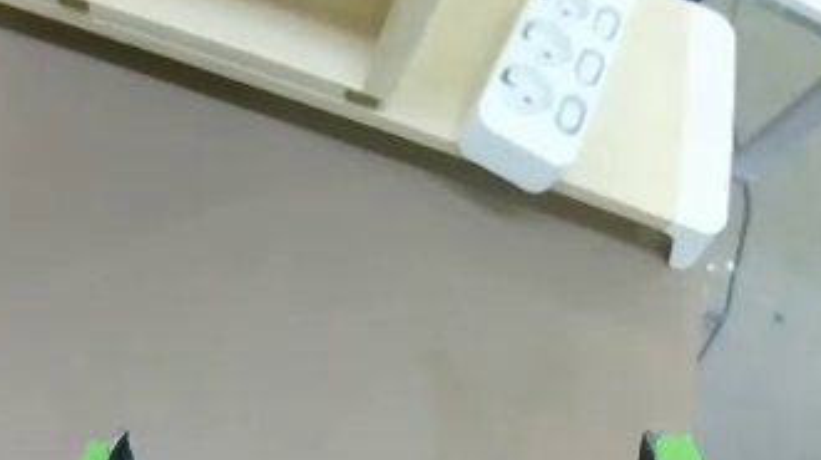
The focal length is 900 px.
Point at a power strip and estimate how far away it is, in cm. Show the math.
Location: (556, 58)
Edge pixels: (505, 43), (604, 89)
Size in pixels = √((604 - 505)² + (89 - 43)²) = 109 px
True size ≈ 7.0 cm
Depth = focal length × true size / size in pixels = 900 × 7.0 / 109 = 57.8 cm
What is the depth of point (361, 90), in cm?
54.2
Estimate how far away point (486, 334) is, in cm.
57.4
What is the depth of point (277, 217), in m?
0.57
